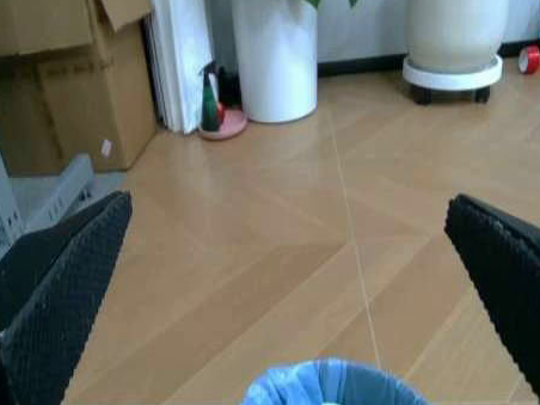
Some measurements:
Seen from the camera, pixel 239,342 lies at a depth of 31.2 inches.
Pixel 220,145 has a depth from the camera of 60.7 inches.
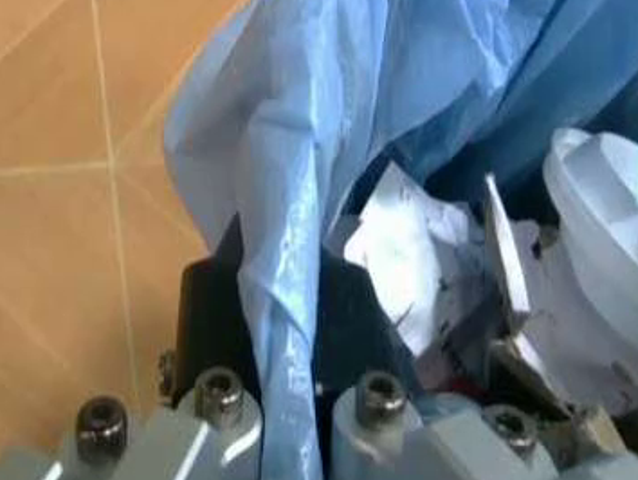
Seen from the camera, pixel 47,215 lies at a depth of 18.9 inches.
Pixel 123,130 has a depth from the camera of 21.4 inches.
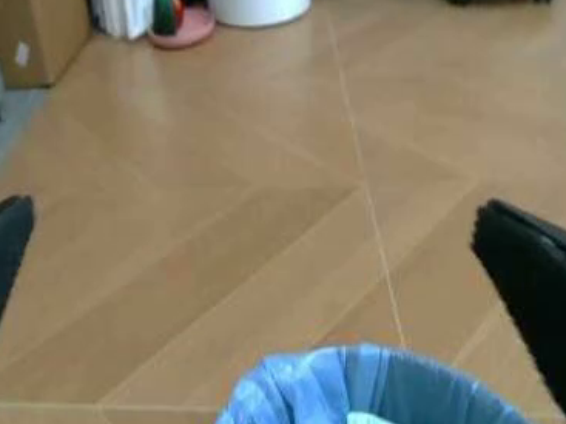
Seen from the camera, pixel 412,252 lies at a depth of 32.3 inches.
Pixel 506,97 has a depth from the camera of 46.0 inches.
